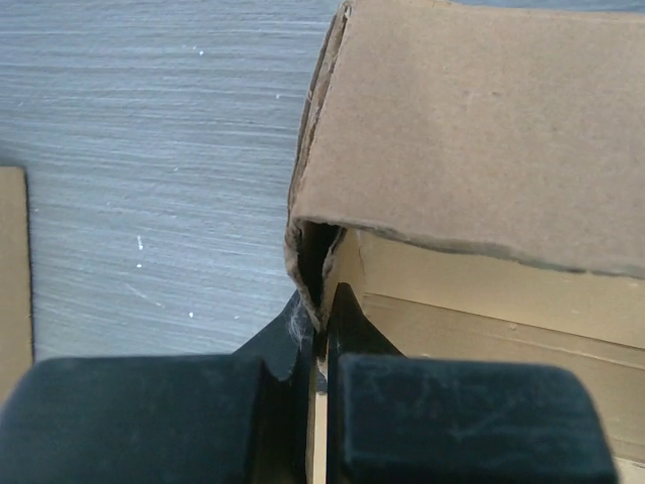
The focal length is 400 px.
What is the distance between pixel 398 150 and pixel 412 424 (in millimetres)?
66

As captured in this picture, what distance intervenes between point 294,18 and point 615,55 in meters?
0.211

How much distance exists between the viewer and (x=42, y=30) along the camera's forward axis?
304mm

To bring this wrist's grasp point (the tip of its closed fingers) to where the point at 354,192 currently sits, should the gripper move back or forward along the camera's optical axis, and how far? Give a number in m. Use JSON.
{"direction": "back", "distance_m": 0.067}

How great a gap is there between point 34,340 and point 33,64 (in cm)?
22.4

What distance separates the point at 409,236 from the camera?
8.0 cm

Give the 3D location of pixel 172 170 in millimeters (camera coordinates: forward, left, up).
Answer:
(286, 109, 53)

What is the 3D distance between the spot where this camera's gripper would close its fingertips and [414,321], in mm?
99

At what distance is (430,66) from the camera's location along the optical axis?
95 mm

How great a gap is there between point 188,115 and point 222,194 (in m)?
0.061

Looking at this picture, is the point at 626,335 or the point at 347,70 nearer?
the point at 347,70

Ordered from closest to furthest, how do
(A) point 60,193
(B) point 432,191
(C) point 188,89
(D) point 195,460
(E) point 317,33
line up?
(D) point 195,460, (B) point 432,191, (E) point 317,33, (C) point 188,89, (A) point 60,193

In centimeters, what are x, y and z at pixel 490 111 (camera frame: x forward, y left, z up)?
(9.0, -3.8, 3.0)

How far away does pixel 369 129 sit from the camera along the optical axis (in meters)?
0.090

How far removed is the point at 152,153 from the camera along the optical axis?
28.9 cm

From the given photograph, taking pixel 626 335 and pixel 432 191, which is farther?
pixel 626 335

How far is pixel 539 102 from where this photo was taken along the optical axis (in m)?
0.090

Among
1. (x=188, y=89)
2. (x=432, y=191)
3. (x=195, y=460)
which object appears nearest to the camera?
(x=195, y=460)

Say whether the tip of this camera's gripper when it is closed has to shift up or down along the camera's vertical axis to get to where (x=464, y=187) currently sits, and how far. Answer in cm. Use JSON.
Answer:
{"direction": "up", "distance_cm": 2.9}

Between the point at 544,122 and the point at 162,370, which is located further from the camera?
the point at 544,122

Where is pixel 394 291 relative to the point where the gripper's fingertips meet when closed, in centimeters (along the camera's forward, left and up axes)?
(7.7, -4.3, -1.0)

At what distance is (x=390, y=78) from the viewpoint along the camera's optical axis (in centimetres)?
9.5

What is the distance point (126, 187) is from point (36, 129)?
9.5 centimetres

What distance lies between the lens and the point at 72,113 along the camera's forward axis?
11.92 inches

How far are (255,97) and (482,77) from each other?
201 mm

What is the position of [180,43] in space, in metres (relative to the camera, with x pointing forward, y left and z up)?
(0.277, 0.101, 0.142)

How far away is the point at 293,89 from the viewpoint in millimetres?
260
